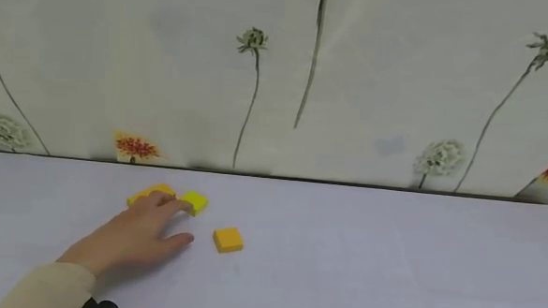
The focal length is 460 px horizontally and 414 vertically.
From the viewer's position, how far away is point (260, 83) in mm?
579

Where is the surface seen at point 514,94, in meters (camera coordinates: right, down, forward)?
(0.279, -0.074, 0.647)

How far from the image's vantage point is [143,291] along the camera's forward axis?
1.582ft

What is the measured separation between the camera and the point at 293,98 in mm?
588

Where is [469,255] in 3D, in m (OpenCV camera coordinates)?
(0.247, 0.148, 0.656)

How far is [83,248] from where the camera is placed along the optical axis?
433mm

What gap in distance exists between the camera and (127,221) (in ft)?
1.579

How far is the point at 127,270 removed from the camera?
0.485 m

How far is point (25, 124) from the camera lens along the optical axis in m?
0.568

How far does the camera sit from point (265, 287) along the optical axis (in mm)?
537

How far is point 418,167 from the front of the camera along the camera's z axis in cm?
72.9

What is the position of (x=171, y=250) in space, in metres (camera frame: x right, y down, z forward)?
(-0.116, 0.122, 0.515)
